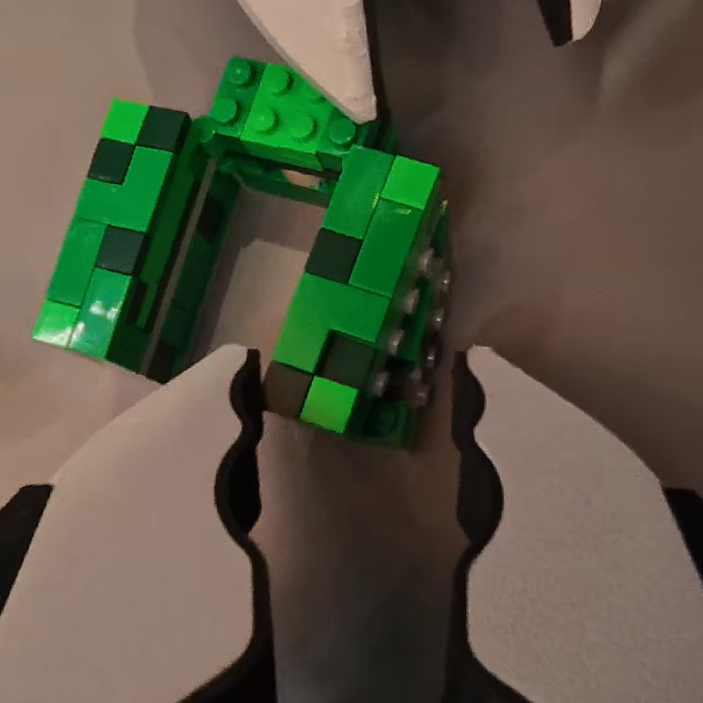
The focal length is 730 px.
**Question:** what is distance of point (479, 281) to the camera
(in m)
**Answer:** 0.155 m

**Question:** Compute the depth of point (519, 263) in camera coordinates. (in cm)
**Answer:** 15.5 cm

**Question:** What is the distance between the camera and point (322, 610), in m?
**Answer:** 0.145 m

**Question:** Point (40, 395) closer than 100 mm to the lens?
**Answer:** no

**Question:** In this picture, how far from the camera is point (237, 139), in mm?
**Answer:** 144 mm

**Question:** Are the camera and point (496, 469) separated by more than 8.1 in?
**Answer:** no

